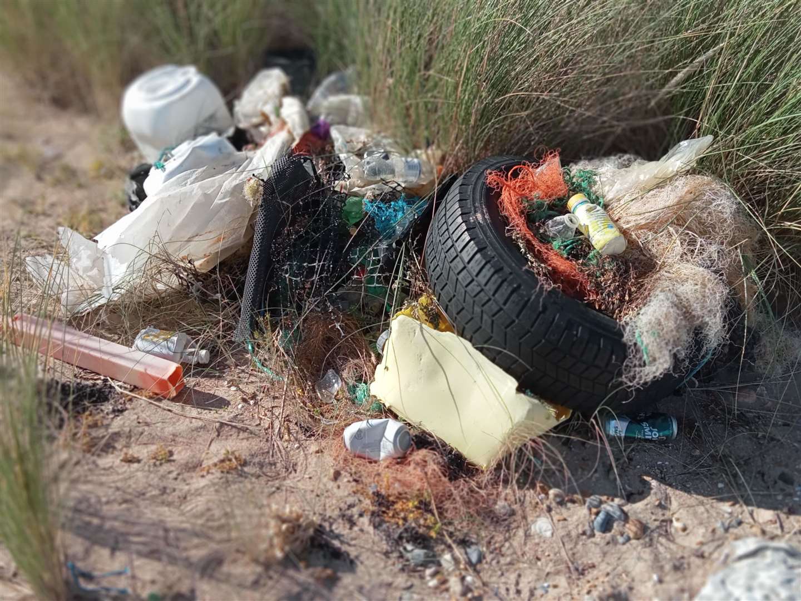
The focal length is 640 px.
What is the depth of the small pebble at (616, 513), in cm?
200.8
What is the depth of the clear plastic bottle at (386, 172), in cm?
272.3
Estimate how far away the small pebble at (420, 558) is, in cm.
189.3
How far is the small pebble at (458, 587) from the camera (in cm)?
184.5
